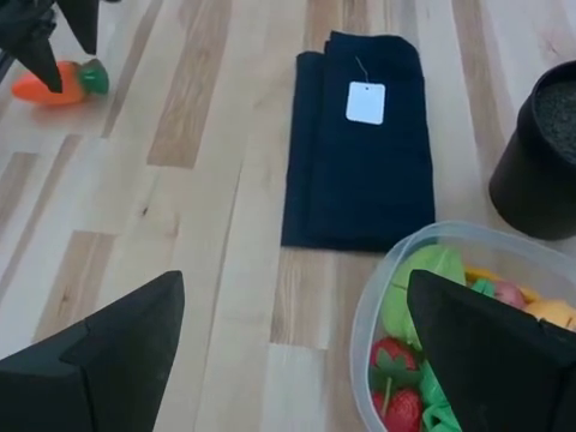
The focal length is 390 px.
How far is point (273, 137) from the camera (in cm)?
37.9
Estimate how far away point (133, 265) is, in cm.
31.9
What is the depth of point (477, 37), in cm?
44.4
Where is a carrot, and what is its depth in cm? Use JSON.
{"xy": [84, 77], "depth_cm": 38.6}
